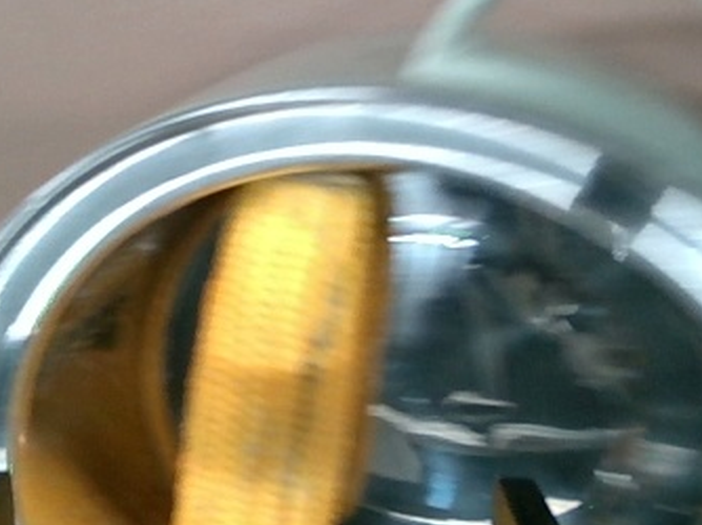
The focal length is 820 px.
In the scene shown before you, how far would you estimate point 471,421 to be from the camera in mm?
273

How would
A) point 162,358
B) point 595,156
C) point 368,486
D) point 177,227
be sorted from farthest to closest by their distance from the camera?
1. point 368,486
2. point 162,358
3. point 177,227
4. point 595,156

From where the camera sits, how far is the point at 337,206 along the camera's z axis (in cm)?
19.4

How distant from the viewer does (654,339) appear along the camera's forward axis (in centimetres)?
24.4

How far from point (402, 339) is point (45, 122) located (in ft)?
0.545

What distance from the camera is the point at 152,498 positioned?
0.819 ft

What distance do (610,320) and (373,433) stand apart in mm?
88

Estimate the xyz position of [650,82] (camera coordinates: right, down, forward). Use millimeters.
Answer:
(98, -59, 265)

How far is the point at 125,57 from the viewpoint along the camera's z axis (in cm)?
29.9

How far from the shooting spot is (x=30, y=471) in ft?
0.677

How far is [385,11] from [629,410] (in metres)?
0.151

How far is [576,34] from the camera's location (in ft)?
0.869

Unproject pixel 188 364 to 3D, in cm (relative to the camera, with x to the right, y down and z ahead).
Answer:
(-5.1, 3.2, 25.6)

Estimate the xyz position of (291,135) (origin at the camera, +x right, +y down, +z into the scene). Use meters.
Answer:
(-0.012, -0.026, 0.167)

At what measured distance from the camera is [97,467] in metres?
0.231

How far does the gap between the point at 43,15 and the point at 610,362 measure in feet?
0.779

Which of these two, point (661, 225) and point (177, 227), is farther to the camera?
point (177, 227)

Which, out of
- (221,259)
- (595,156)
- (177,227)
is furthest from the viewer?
(177,227)

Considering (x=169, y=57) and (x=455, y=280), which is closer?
(x=455, y=280)

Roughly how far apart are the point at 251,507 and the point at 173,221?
7.9cm

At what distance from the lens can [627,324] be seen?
246mm

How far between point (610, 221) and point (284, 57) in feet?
0.516

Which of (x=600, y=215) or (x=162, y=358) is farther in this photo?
(x=162, y=358)
